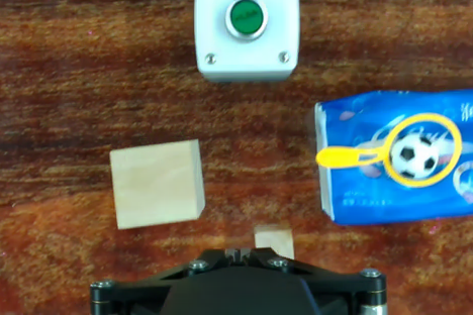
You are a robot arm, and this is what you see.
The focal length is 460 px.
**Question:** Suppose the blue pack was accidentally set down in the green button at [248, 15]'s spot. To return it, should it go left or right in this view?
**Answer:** right

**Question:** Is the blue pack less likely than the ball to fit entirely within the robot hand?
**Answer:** yes

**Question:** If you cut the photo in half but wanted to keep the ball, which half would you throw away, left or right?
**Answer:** left

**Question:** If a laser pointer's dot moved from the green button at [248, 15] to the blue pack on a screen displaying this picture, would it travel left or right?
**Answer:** right

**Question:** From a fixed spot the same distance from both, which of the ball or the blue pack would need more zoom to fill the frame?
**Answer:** the ball

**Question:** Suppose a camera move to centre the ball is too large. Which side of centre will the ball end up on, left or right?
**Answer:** left

